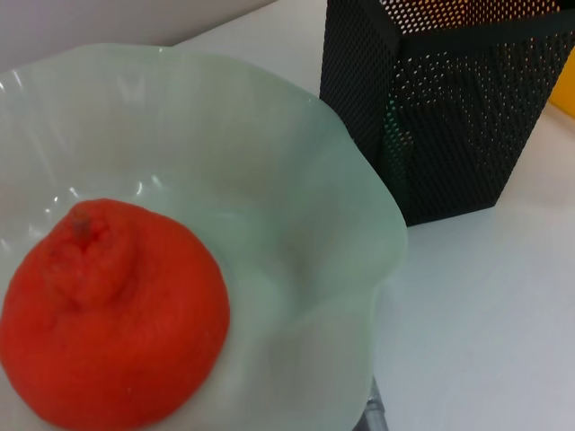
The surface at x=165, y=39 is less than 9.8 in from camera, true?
Nope
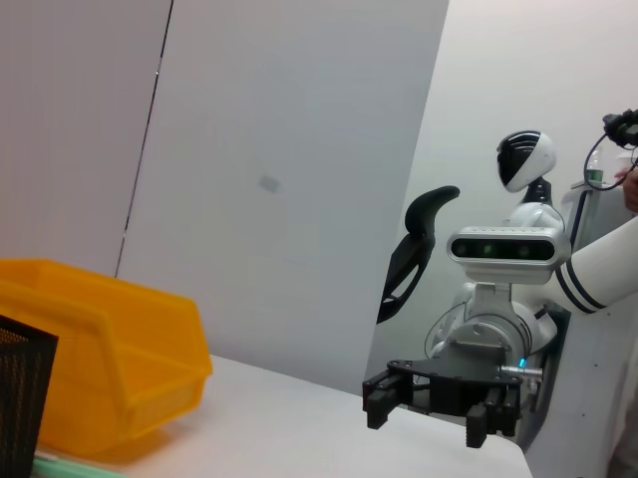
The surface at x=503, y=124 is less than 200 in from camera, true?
Yep
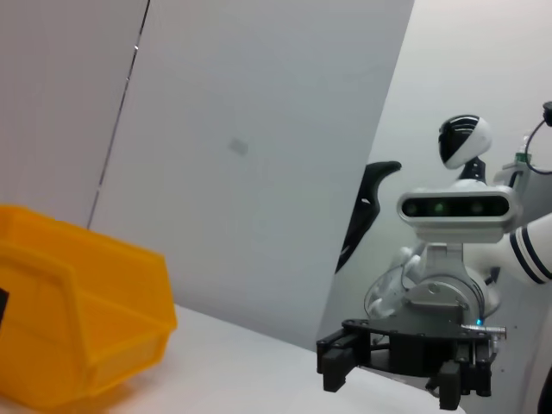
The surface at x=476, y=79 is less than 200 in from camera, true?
Yep
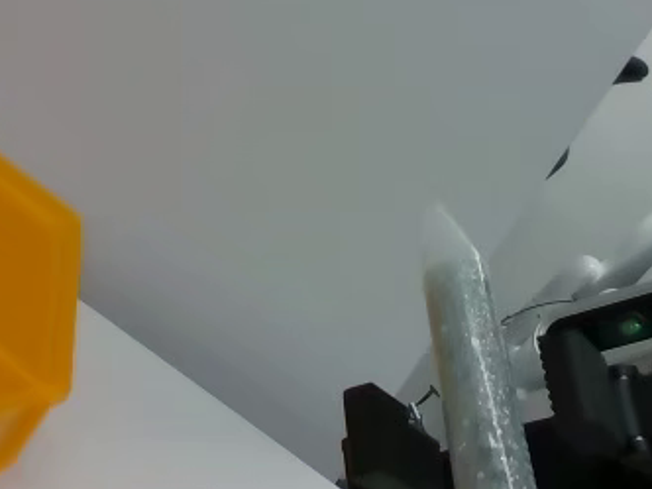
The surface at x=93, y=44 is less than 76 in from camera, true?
Yep
